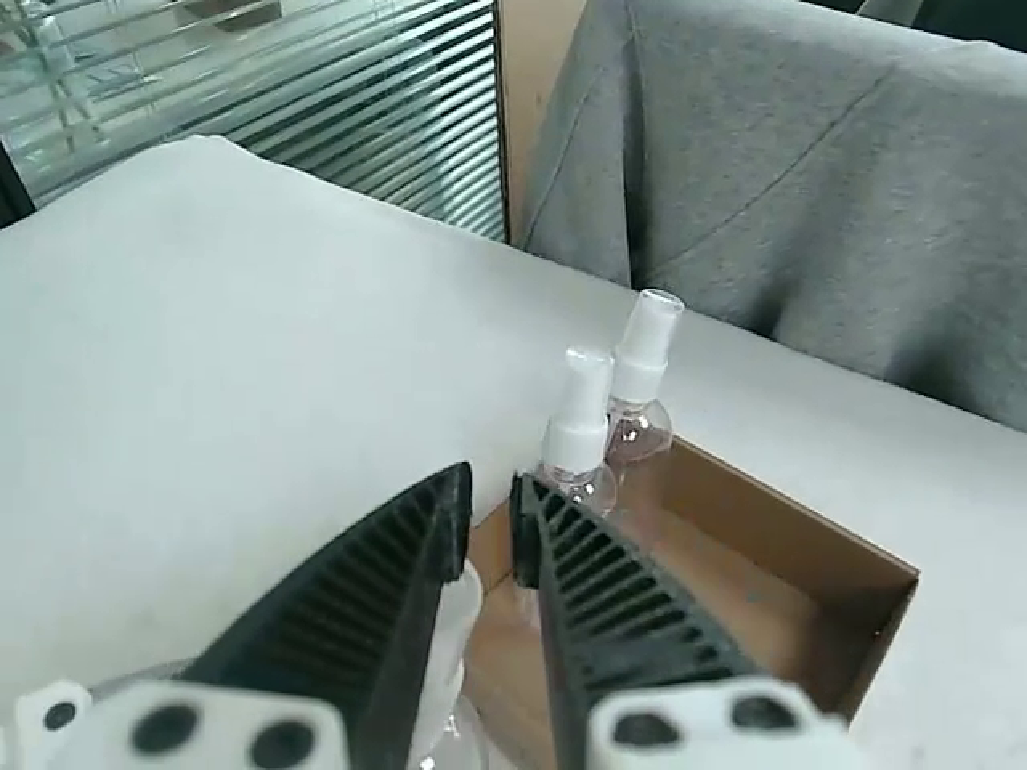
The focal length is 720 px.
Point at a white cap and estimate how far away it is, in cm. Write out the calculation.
Pixel: (639, 356)
Edges: (627, 402), (660, 291)
Apparent size = √((660 − 627)² + (402 − 291)²) = 116 px
Actual size ≈ 4.8 cm
Depth = focal length × actual size ÷ apparent size = 720 × 4.8 ÷ 116 = 29.8 cm
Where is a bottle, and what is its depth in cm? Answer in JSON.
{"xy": [639, 440], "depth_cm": 32.1}
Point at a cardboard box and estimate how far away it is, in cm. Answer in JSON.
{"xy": [811, 597], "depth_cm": 35.1}
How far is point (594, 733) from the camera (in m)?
0.074
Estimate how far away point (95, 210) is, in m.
0.614
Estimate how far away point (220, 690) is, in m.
0.076
